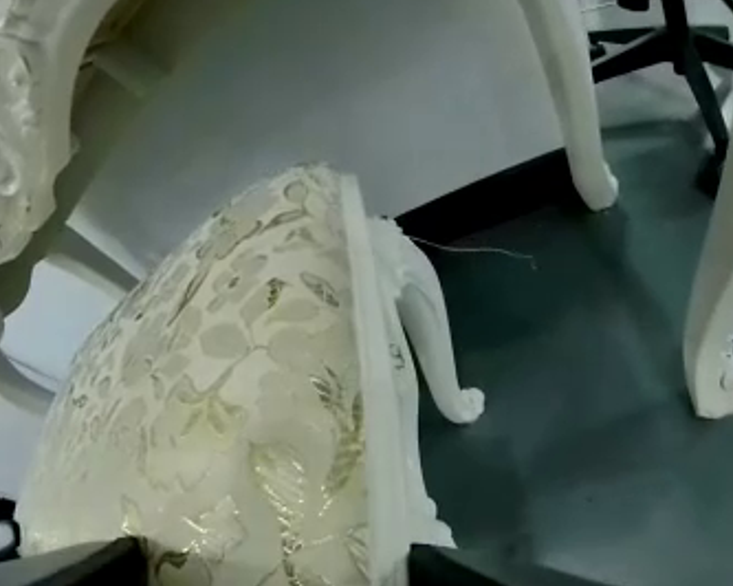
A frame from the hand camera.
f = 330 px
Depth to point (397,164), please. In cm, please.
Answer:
62.4 cm
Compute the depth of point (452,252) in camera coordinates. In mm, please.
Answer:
707 mm
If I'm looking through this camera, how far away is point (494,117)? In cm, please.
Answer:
57.2 cm
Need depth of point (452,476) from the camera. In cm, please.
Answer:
43.9 cm
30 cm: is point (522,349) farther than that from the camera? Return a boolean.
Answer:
true
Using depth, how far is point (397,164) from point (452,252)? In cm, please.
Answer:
20.2 cm
